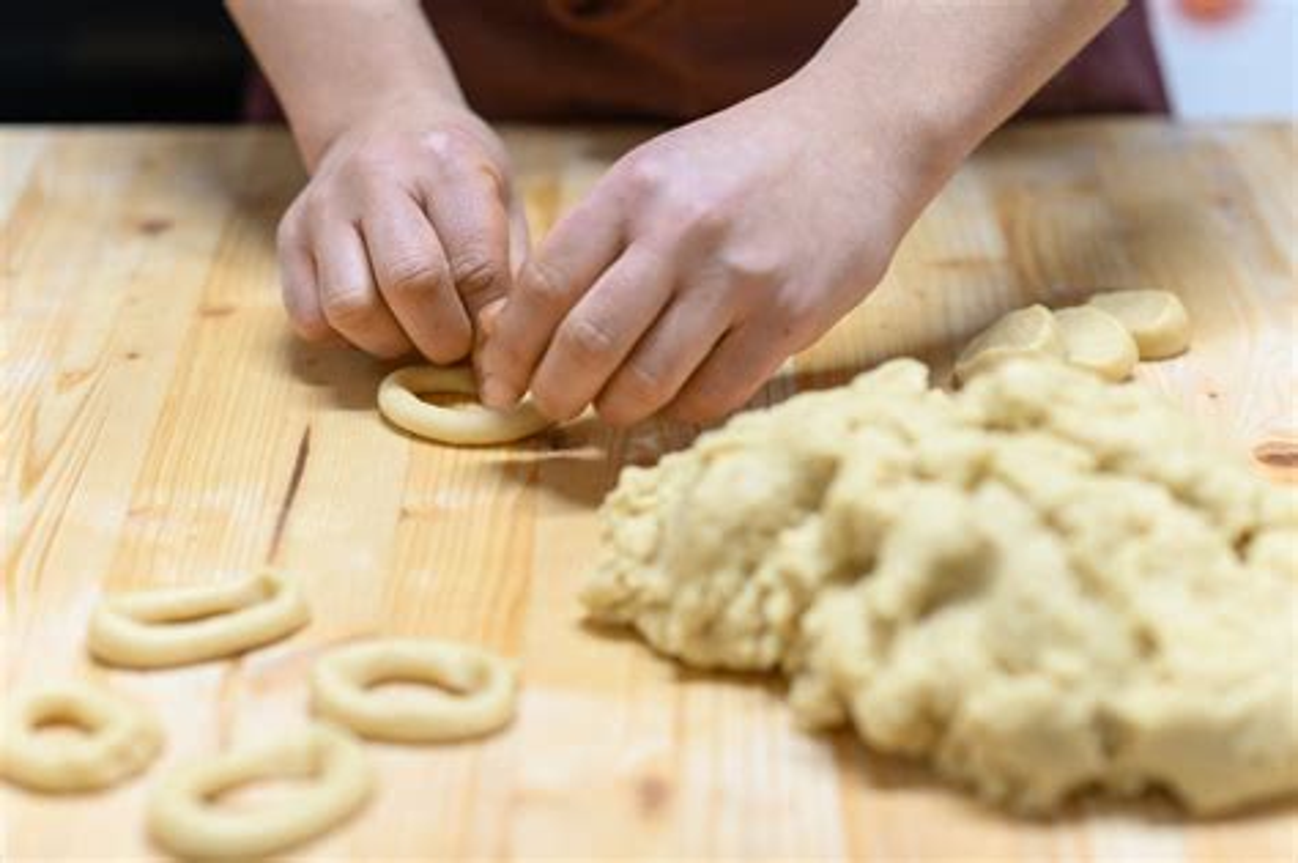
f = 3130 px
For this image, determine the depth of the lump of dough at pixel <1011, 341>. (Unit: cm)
Looking through the camera, the lump of dough at pixel <1011, 341> is about 114.8 centimeters away.
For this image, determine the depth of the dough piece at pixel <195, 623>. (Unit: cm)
Looking through the camera, the dough piece at pixel <195, 623> is about 102.7 centimeters away.
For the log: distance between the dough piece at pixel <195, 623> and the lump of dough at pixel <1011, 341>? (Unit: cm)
The real-world distance between the dough piece at pixel <195, 623> and the lump of dough at pixel <1011, 341> is approximately 32.2 centimeters.
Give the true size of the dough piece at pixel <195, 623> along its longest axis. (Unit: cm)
Measured end to end, the dough piece at pixel <195, 623> is approximately 7.1 centimeters.
